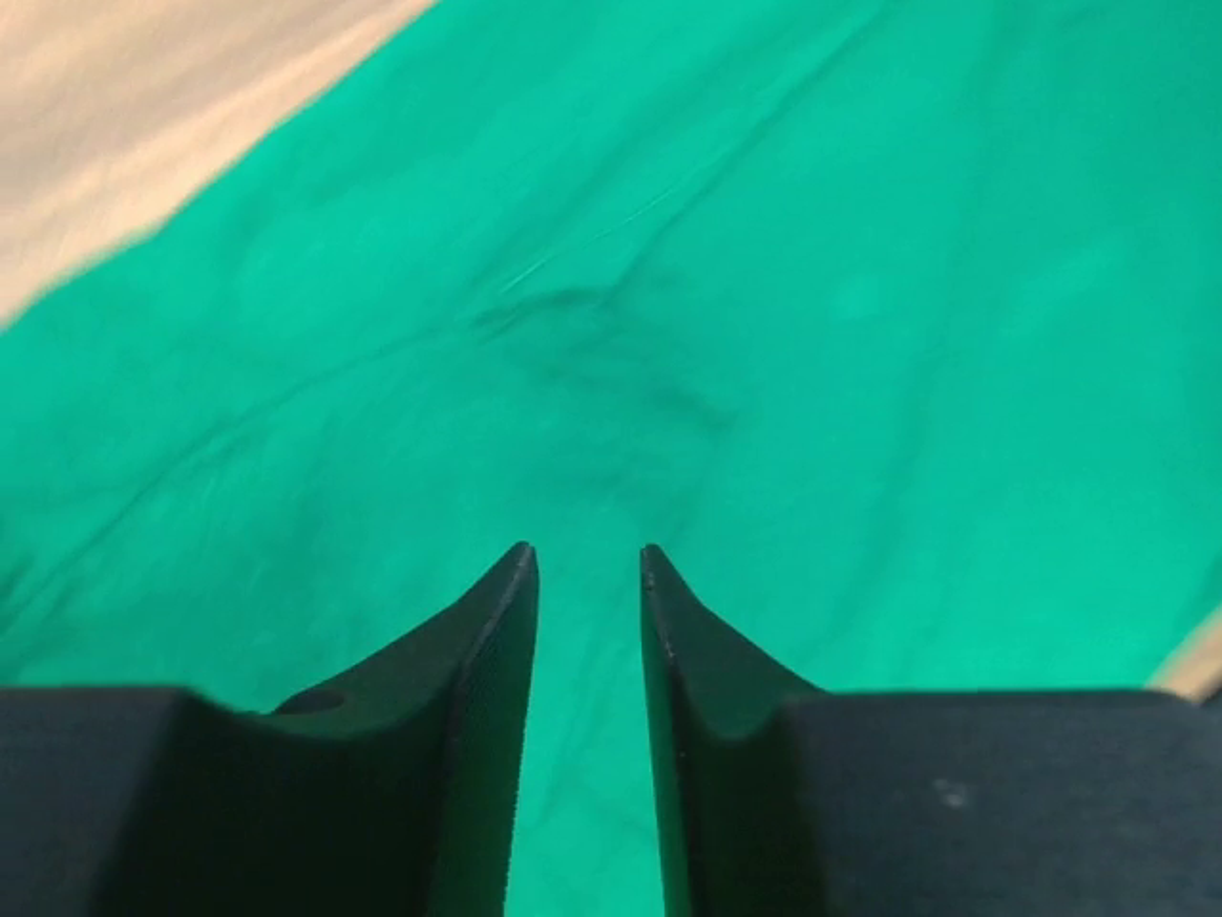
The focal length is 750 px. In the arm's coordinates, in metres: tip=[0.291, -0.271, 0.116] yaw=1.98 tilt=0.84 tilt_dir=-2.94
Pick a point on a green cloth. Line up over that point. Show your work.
Green cloth: pixel (825, 297)
Going straight down, the gripper lands at: (531, 509)
Gap right in the picture ≈ 0.101 m
Gap up in the picture ≈ 0.070 m
Picture right, in the arm's axes = (cos(yaw), sin(yaw)) = (cos(1.98), sin(1.98)) = (-0.398, 0.917)
Picture up, in the arm's axes = (-sin(yaw), cos(yaw)) = (-0.917, -0.398)
Move = gap right · picture right + gap up · picture up = 0.101 · (-0.398, 0.917) + 0.070 · (-0.917, -0.398) = (-0.104, 0.065) m
Target = tip + move = (0.291, -0.271) + (-0.104, 0.065) = (0.187, -0.206) m
Length of the move = √((-0.104)² + 0.065²) = 0.123 m
Already lined up (within 0.02 m)? 0.123 ≥ 0.02, so no
